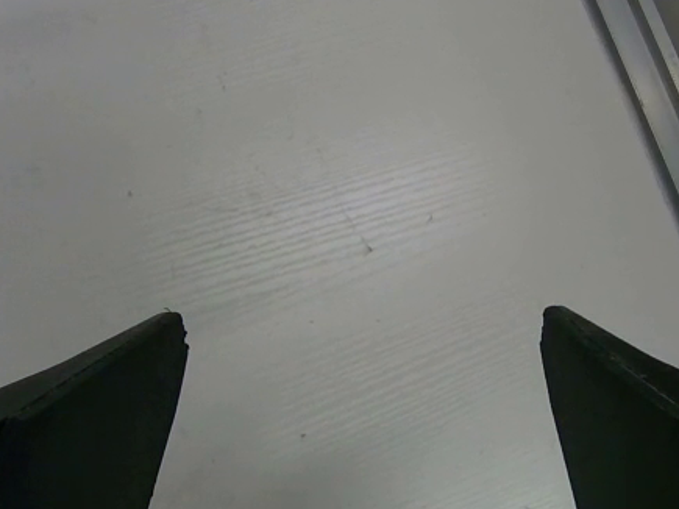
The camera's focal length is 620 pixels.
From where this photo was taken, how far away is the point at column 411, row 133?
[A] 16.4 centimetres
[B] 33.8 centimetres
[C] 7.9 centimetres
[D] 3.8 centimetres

B

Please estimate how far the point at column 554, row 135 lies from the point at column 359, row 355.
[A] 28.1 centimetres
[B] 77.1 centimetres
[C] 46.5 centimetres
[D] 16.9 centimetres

D

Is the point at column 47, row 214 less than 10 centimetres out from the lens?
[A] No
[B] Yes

A

